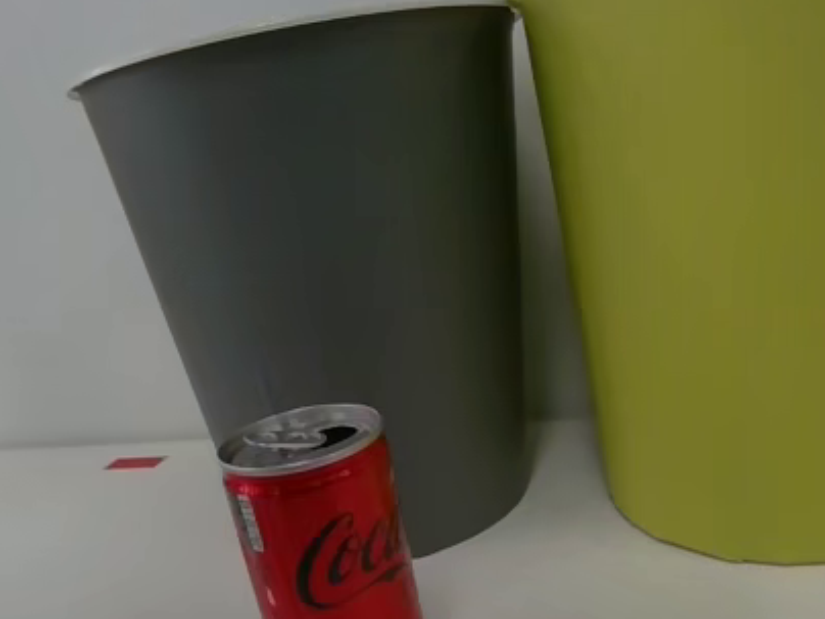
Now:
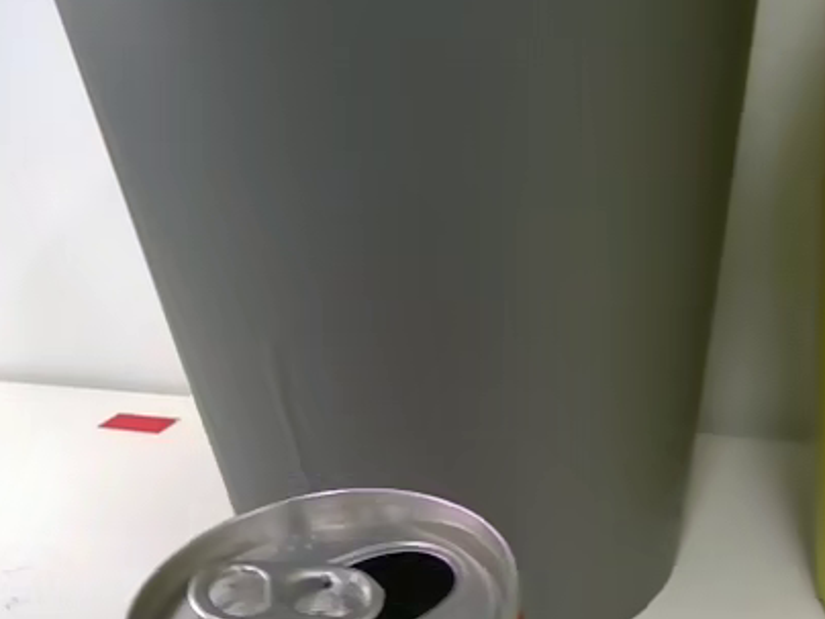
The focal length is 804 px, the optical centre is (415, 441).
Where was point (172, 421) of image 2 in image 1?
[161, 459]
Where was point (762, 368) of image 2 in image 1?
[581, 370]
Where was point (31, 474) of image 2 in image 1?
[61, 504]
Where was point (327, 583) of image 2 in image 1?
[301, 436]
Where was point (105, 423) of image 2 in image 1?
[110, 466]
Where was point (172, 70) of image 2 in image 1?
[193, 219]
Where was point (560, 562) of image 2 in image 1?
[438, 484]
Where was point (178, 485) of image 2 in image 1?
[178, 496]
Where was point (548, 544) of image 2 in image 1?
[429, 471]
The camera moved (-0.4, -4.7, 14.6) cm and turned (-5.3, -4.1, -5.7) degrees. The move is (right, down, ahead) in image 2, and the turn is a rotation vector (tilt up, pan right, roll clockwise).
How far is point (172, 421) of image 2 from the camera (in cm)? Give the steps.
Match in image 1: (161, 459)
Lens distortion: small
Corrected for the turn = (161, 459) rotated by (5.3, 4.1, 5.7) degrees = (225, 363)
Shift in y = 363 - 421 = -58 px
Pixels from centre = 363 - 441 = -78 px
Depth = (focal length * move down - pixels from centre * move ahead) / shift = (804 * (-4.7) - (-78) * 14.6) / (-58) = (-3778.8 - (-1138.8)) / (-58) = -2640 / (-58) = 45.5 cm
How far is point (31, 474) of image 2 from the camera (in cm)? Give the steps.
Match in image 1: (61, 504)
Lens distortion: small
Corrected for the turn = (61, 504) rotated by (5.3, 4.1, 5.7) degrees = (127, 397)
Shift in x = 127 - 31 = 96 px
Pixels from centre = 127 - 415 = -288 px
Depth = (focal length * move right - pixels from centre * move ahead) / shift = (804 * (-0.4) - (-288) * 14.6) / 96 = (-321.6 - (-4204.8)) / 96 = 3883.2 / 96 = 40.4 cm
